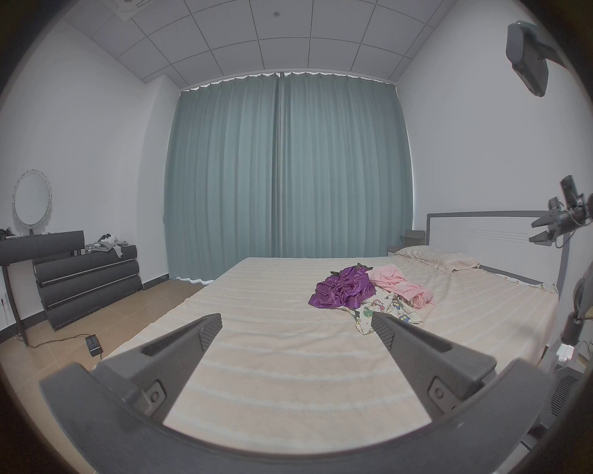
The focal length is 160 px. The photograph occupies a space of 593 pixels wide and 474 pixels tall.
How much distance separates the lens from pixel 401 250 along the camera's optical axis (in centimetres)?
142.4

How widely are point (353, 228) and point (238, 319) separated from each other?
1.597 meters

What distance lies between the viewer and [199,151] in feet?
5.626

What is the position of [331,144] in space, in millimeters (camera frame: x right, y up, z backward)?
(422, 1080, -1696)

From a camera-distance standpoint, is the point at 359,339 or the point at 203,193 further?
the point at 203,193

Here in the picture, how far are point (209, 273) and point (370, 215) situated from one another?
211.9 cm

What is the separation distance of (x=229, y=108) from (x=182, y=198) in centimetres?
133.8

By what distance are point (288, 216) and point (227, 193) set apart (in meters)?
0.779

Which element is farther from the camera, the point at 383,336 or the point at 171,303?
the point at 171,303

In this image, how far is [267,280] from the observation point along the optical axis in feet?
3.019

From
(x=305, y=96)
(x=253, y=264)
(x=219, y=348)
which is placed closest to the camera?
(x=219, y=348)

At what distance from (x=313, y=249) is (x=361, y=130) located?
5.212 ft

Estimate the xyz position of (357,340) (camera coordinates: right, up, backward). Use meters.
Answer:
(0.177, -0.296, -0.390)

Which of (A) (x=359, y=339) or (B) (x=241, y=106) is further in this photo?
(B) (x=241, y=106)

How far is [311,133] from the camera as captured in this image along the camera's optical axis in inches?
66.34

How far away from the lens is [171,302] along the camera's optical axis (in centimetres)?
129.7

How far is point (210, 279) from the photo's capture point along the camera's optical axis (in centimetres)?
188.7

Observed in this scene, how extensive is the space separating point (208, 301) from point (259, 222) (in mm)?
1250

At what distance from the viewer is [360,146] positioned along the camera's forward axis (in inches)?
66.67

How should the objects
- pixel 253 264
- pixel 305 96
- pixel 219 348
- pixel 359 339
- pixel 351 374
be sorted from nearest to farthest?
pixel 351 374, pixel 219 348, pixel 359 339, pixel 253 264, pixel 305 96

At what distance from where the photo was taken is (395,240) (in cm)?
182.3

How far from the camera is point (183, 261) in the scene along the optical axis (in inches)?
73.55

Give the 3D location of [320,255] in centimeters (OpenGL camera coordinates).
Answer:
(28.7, -21.8, -180.6)
